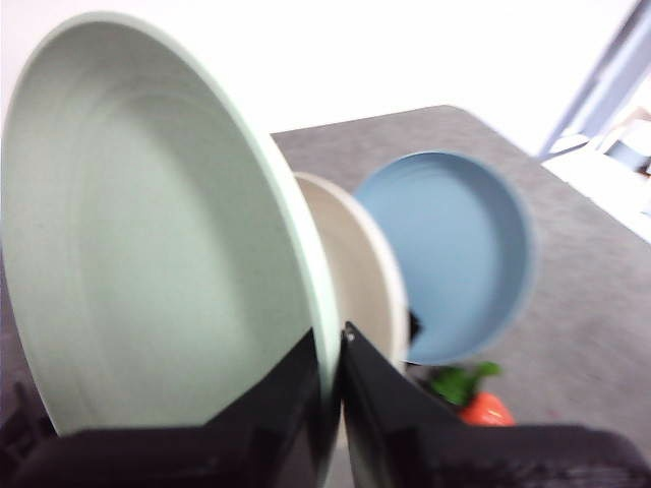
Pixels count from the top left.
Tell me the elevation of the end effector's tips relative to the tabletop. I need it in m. 0.284 meters.
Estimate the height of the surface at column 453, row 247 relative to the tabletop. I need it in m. 0.116 meters.
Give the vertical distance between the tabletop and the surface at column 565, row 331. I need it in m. 0.000 meters.
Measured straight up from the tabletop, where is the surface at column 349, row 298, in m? 0.147 meters.
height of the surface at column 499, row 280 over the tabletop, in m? 0.124 meters.
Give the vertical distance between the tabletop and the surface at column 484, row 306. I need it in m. 0.101 meters.
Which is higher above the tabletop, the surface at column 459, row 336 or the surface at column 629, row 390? The surface at column 459, row 336.
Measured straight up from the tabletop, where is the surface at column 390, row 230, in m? 0.093 meters.
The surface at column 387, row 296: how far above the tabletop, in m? 0.187 meters.
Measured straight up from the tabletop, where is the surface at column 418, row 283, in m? 0.075 meters.
